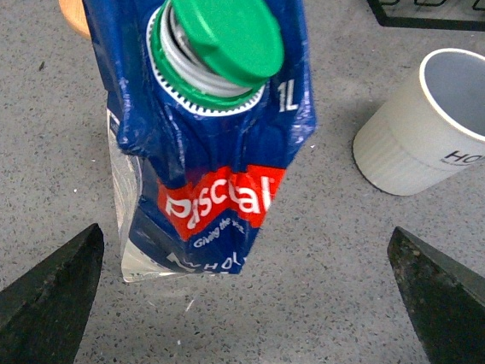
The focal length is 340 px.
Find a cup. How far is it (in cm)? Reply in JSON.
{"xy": [425, 136], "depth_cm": 22.8}
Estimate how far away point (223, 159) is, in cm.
9.0
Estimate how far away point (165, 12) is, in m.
0.072
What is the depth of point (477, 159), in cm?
22.8
